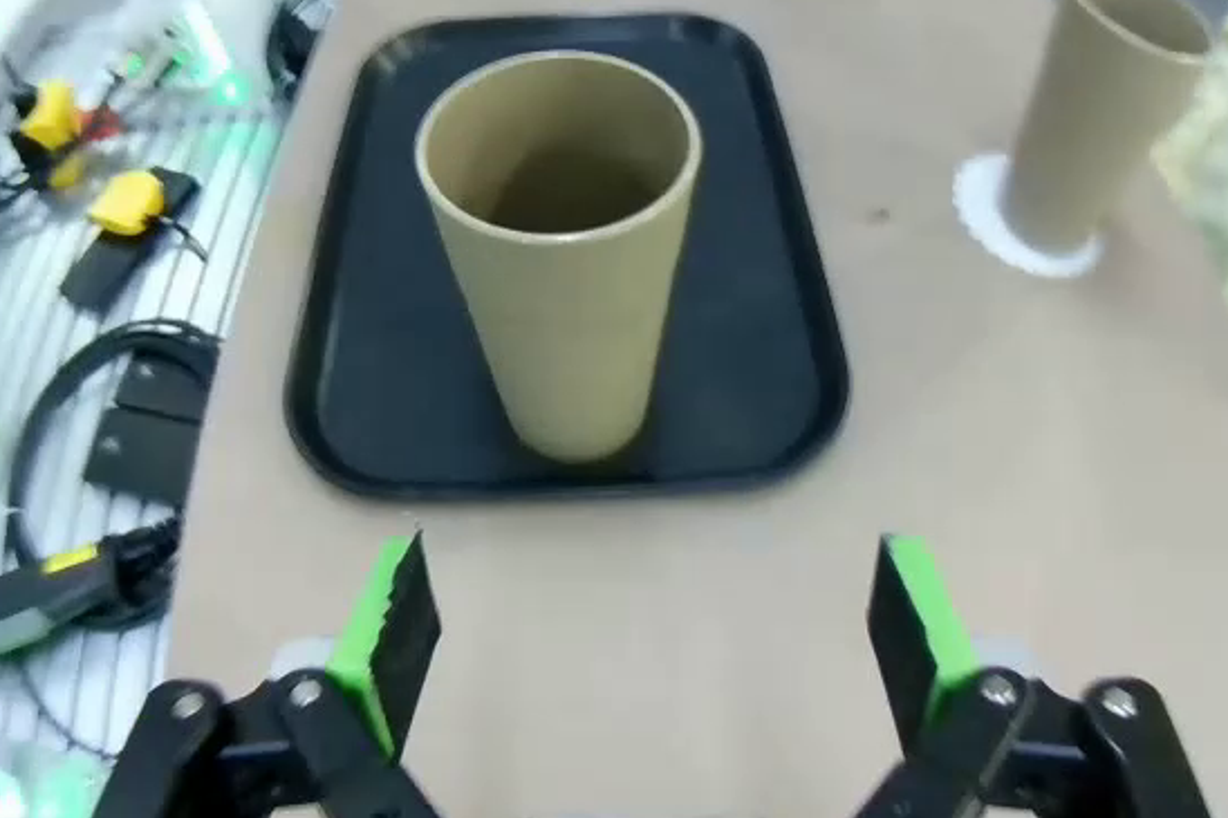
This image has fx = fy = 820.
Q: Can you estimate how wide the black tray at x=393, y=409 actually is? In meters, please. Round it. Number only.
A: 0.26
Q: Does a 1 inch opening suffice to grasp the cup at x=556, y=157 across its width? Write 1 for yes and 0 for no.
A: 0
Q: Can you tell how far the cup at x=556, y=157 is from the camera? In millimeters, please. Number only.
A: 297
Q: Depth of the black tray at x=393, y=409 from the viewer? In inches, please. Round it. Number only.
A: 14
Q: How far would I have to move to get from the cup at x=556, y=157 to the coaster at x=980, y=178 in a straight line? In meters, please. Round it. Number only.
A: 0.30
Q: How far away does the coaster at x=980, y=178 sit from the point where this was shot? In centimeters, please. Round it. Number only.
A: 47
